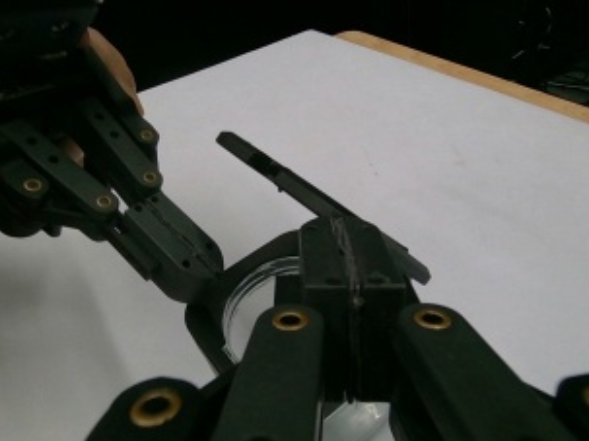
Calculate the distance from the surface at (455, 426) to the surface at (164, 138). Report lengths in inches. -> 16.6 in
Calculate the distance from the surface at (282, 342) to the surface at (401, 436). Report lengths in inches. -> 1.1 in
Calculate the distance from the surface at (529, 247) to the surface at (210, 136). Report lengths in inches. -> 11.7 in
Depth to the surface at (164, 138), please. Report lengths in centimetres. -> 42.9 cm
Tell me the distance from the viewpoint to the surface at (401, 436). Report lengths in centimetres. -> 7.1 cm
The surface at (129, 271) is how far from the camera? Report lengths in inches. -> 12.0 in
